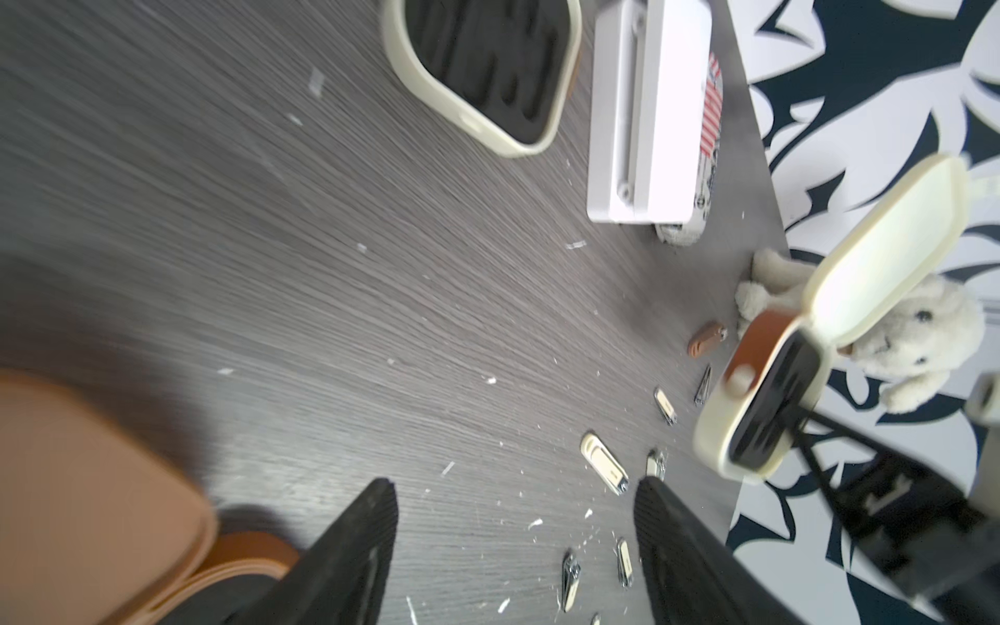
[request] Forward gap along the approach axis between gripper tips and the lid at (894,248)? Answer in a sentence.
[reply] The axial distance from the jaws to the lid at (894,248) is 15.3 centimeters.
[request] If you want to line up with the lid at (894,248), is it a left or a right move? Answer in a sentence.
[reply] In the photo, the lid at (894,248) is found to the right of the gripper.
